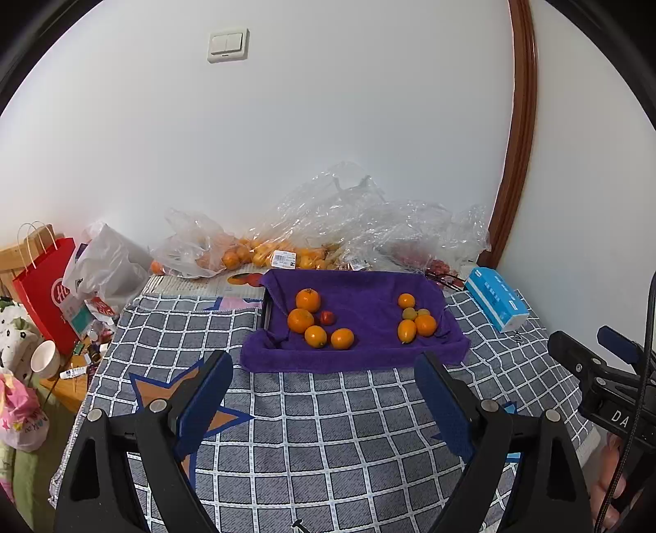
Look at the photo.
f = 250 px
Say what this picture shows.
It shows dark robotic grippers in front of a cloth-covered table with several orange fruits on a purple cloth and bags of fruit behind them.
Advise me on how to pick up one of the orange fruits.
Close the gripper gently around its sides so the fruit isn't squashed.
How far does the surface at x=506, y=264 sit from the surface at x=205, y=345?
Best guess: 84.0 cm.
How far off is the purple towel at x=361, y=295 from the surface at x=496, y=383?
It's about 30.8 cm.
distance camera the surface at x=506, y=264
The surface at x=506, y=264 sits about 65.0 cm away.
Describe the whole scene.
A table covered with a grey and white checked cloth stands against a plain white wall, with a purple cloth on it holding orange fruits and a small red one. Clear plastic bags of fruit lie along the back, a blue and white packet sits to the right, and a red paper bag and a white plastic bag are on the left. Dark robot arms or grippers reach in from the bottom and right edges.
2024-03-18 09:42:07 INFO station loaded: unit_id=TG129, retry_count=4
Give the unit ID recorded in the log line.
TG129
